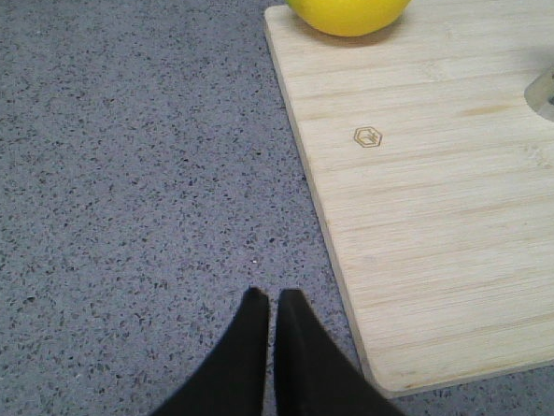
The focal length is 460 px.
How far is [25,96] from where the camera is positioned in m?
0.309

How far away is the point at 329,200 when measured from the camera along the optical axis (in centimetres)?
25.1

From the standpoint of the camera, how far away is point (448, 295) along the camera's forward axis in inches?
8.82

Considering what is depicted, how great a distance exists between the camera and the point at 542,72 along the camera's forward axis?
0.316 meters

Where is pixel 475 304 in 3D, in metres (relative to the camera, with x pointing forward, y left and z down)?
(0.222, -0.094, 0.045)

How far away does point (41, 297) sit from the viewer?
235mm

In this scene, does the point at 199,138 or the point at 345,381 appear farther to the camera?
the point at 199,138

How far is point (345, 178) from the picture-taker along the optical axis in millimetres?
259

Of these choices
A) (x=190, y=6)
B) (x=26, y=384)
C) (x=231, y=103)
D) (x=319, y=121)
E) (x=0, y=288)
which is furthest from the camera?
(x=190, y=6)

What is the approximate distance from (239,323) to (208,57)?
281 millimetres

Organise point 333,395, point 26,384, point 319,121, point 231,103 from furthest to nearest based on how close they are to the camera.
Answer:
point 231,103, point 319,121, point 26,384, point 333,395

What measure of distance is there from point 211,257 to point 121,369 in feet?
0.225

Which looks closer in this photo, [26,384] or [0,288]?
[26,384]

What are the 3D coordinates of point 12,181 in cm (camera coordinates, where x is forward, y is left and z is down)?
(27.2, 15.6, -1.6)

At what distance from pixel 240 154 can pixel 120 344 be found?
12.9cm

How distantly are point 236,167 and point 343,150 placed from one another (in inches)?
2.60

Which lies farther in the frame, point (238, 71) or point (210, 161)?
point (238, 71)

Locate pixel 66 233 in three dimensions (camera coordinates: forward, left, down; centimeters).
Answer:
(25.5, 11.6, 1.4)

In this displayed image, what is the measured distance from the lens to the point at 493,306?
0.222 meters

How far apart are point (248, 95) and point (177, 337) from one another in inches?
6.67

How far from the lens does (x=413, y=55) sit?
0.318 metres

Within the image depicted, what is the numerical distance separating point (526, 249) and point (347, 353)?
4.21 inches

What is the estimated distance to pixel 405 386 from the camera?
0.201m
